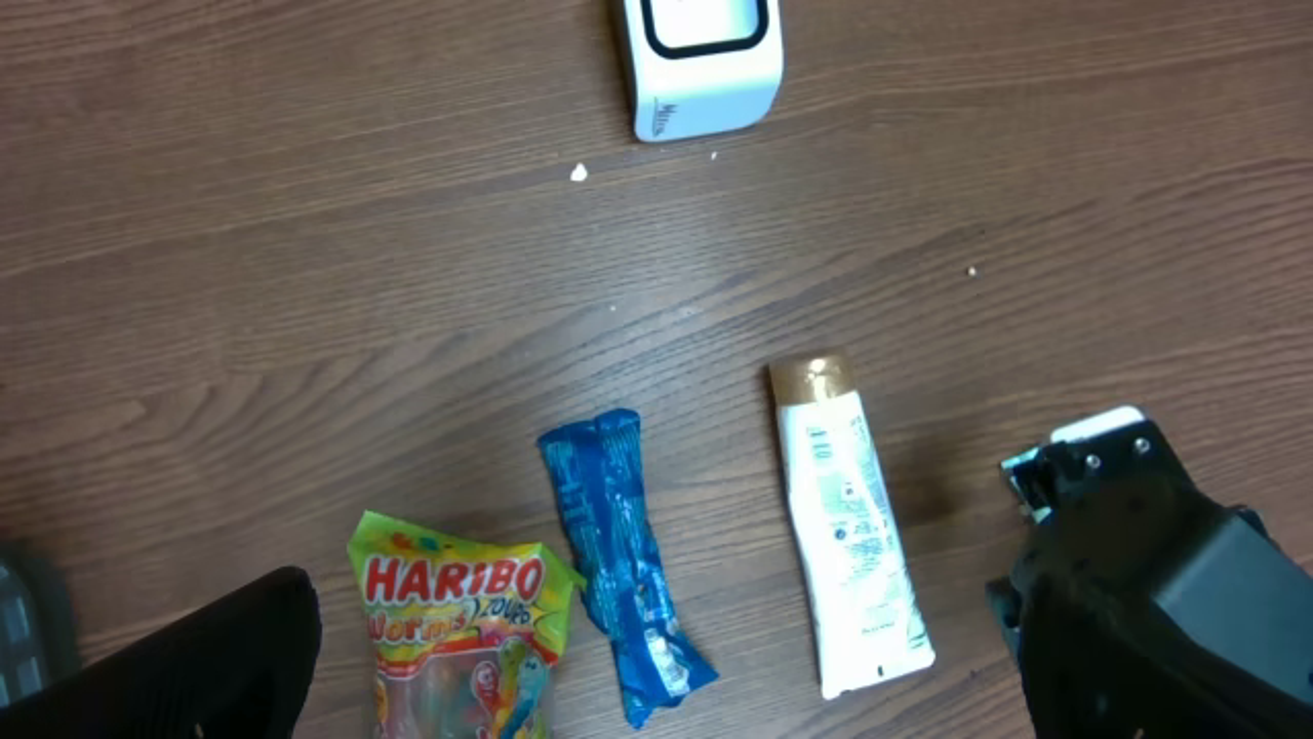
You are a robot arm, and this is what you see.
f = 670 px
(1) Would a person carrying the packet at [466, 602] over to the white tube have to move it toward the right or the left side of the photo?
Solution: Right
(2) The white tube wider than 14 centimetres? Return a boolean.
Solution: False
